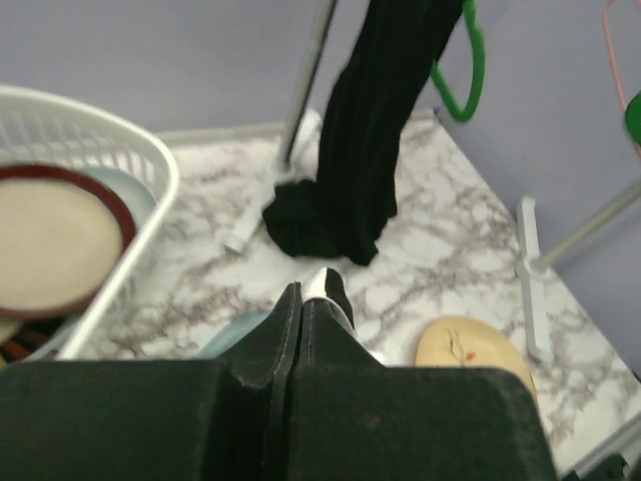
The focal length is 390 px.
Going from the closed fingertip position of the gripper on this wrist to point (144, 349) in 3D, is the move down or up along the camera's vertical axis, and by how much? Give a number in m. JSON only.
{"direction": "down", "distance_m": 0.112}

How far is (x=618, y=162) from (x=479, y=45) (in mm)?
548

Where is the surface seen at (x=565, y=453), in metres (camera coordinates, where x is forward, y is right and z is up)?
(0.571, 0.357, -0.306)

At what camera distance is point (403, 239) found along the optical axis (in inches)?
27.92

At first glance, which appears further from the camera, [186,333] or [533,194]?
[533,194]

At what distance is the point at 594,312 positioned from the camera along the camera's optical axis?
0.780 meters

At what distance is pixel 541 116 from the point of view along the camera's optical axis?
0.786m

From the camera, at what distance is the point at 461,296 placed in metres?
0.676

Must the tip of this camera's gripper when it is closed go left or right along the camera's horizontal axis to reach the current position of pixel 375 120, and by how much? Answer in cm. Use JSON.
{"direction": "right", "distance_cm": 6.9}

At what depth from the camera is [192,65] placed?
24.20 inches

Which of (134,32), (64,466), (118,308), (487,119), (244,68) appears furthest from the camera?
(487,119)

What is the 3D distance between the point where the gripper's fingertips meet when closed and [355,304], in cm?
47.0

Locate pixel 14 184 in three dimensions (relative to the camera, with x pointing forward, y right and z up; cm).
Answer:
(45.7, -36.4, 7.1)

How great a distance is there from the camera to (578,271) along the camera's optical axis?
792 mm

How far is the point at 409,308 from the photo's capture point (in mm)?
633

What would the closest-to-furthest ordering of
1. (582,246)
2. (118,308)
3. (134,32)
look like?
(118,308)
(134,32)
(582,246)

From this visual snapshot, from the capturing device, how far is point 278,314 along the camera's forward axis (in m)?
0.112

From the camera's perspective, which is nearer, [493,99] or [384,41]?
[384,41]

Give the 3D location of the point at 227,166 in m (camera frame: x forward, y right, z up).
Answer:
(0.691, -0.168, 0.138)

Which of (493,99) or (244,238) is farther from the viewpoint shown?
(493,99)

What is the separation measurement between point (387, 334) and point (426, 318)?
80 millimetres

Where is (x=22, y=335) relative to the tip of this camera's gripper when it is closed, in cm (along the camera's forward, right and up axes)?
(25.3, -30.5, -7.4)

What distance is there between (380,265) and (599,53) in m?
0.534

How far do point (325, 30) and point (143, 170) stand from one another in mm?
289

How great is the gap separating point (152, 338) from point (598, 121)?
2.691 feet

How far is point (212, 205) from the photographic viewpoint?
2.087 feet

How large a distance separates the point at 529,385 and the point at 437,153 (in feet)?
1.681
